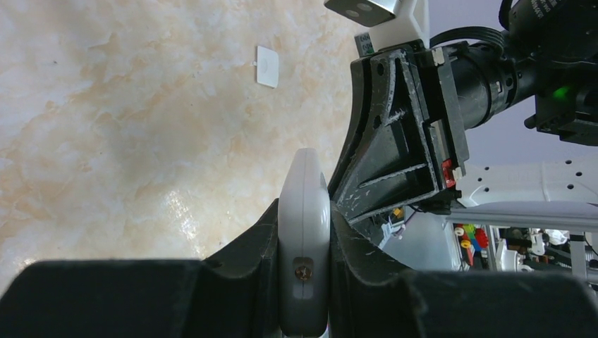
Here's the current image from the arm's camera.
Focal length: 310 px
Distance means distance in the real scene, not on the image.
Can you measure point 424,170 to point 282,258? Around 14.6 centimetres
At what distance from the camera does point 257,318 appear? Around 6.6 centimetres
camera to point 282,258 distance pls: Around 9.4 centimetres
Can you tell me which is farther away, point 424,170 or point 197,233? Point 197,233
